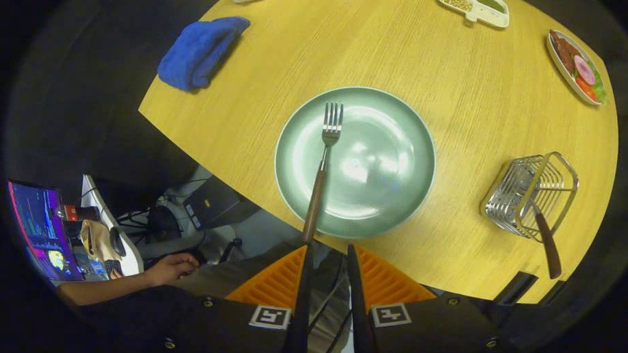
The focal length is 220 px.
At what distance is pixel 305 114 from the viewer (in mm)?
296

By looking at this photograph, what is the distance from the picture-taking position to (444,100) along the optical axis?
26.1 centimetres

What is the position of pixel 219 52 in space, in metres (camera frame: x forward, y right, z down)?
(0.345, -0.191, -0.270)

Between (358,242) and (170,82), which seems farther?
(170,82)

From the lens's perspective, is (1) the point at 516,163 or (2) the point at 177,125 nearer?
(1) the point at 516,163

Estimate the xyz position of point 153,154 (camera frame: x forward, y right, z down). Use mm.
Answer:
(762, -674, -91)

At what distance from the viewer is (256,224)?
1244 millimetres

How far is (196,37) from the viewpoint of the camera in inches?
12.73

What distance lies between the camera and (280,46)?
347mm

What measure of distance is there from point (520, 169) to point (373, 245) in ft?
0.732

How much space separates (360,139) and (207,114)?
29.7 cm

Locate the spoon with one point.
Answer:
[546, 243]

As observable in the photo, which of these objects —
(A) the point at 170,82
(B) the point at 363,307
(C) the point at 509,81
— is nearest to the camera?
(B) the point at 363,307

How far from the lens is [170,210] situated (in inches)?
54.14

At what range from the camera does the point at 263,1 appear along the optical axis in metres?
0.378

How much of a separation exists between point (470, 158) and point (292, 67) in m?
0.322

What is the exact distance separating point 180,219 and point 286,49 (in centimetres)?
146.5

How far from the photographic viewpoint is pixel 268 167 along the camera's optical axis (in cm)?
33.4
